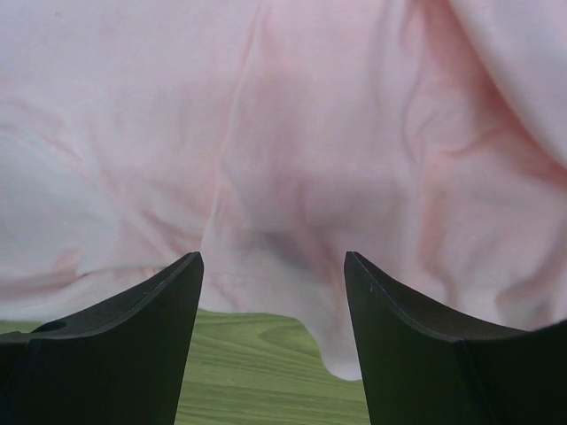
### When you look at this picture and think about how far things are from the camera, which would you say is nearer, the spot at column 0, row 290 or the spot at column 532, row 303? Use a full sentence.
Looking at the spot at column 0, row 290 and the spot at column 532, row 303, what sits nearer the lens is the spot at column 532, row 303.

### Report the point-to-point distance between the spot at column 532, row 303 and the spot at column 0, row 290. [inches] Roughly is fine. Use a full sentence.
The real-world distance between the spot at column 532, row 303 and the spot at column 0, row 290 is approximately 13 inches.

### I'd like the distance from the camera to the spot at column 106, row 143. [inches] Roughly is fine. Use a full sentence.
In this image, the depth of the spot at column 106, row 143 is roughly 8 inches.

### Estimate depth: the spot at column 438, row 103. [inches] Roughly is fine. Use a full sentence.
The camera's distance to the spot at column 438, row 103 comes out to 6 inches.

### I want to know how far the spot at column 272, row 17 is from the camera. [inches] Roughly is fine. Use a full sentence.
By my estimate, the spot at column 272, row 17 is 6 inches from the camera.

### How far back from the lens is the spot at column 132, row 93 in inches? Roughly is fine. Use a full sentence.
From where the picture was taken, the spot at column 132, row 93 is about 7 inches away.

